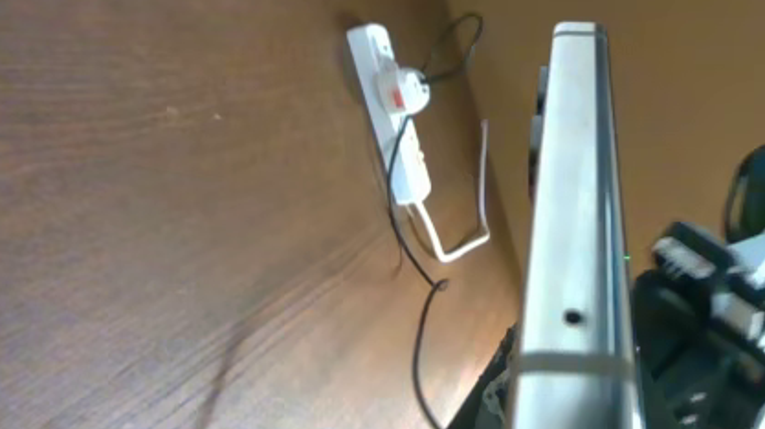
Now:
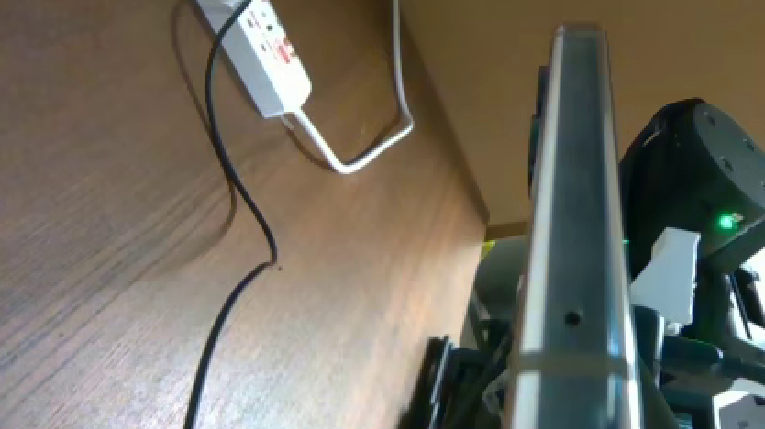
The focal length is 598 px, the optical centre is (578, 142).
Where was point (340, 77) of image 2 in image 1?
[444, 186]
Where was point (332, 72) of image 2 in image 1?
[440, 180]
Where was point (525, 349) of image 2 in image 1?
on the gripper
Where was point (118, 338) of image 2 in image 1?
[307, 335]
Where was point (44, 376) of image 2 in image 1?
[272, 345]
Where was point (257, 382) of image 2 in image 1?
[373, 405]
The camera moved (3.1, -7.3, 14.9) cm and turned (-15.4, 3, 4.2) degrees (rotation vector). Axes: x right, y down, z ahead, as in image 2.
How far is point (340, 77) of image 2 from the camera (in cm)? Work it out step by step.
Match in image 1: (444, 186)
Lens distortion: small
Without the rotation = (444, 186) rotated by (15.4, -3, -4.2) degrees = (406, 35)
Shift in x = 406 - 340 = 66 px
Pixels from centre = 406 - 578 = -172 px
Depth = (focal length · move right - pixels from centre · move ahead) / shift = (598 · 3.1 - (-172) · 14.9) / 66 = (1853.8 - (-2562.8)) / 66 = 4416.6 / 66 = 66.9 cm
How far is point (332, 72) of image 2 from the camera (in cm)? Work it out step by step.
Match in image 1: (440, 180)
Lens distortion: small
Without the rotation = (440, 180) rotated by (15.4, -3, -4.2) degrees = (401, 29)
Shift in x = 401 - 332 = 69 px
Pixels from centre = 401 - 578 = -177 px
Depth = (focal length · move right - pixels from centre · move ahead) / shift = (598 · 3.1 - (-177) · 14.9) / 69 = (1853.8 - (-2637.3)) / 69 = 4491.1 / 69 = 65.1 cm
